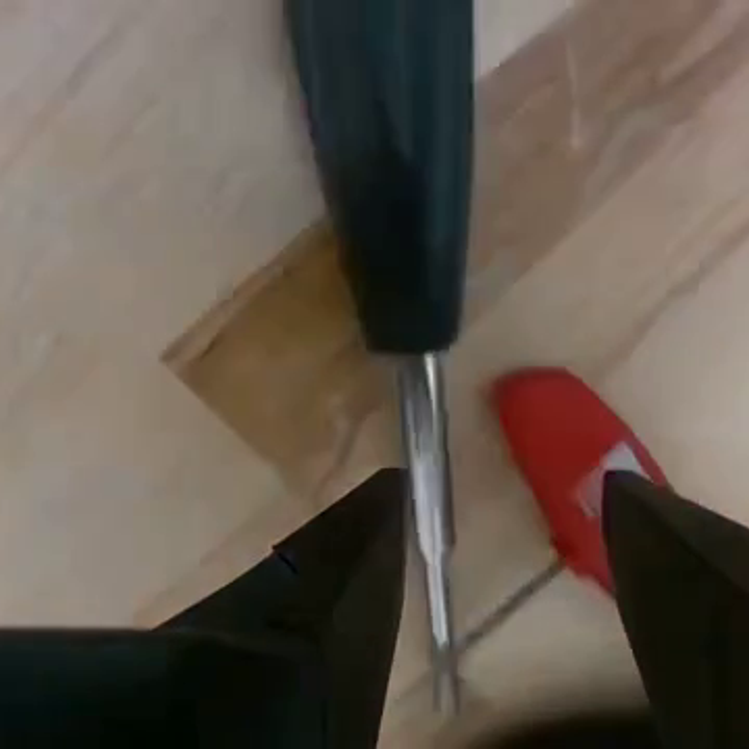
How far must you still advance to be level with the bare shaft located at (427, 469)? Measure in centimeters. 2.7
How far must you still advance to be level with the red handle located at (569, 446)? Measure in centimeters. 2.4
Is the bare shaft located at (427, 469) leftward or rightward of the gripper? left
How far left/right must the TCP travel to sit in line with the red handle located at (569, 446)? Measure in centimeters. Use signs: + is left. -1.5
